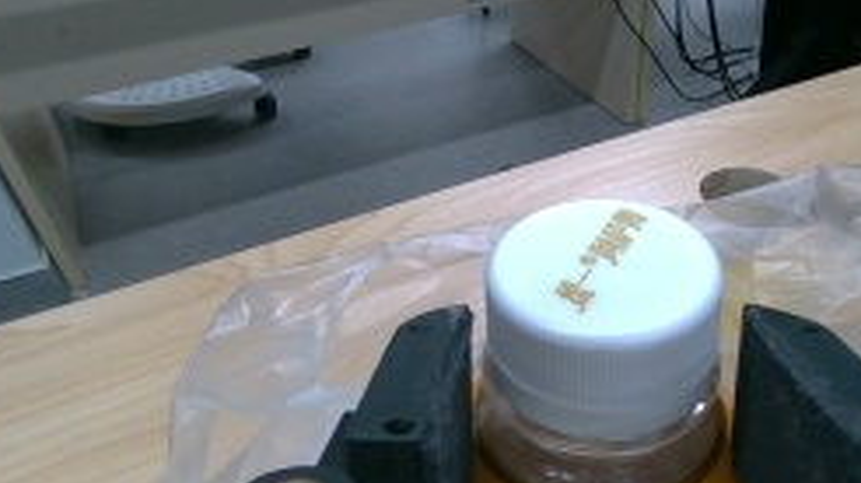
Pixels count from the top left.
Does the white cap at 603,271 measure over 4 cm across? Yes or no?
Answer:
No.
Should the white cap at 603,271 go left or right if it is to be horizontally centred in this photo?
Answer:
left
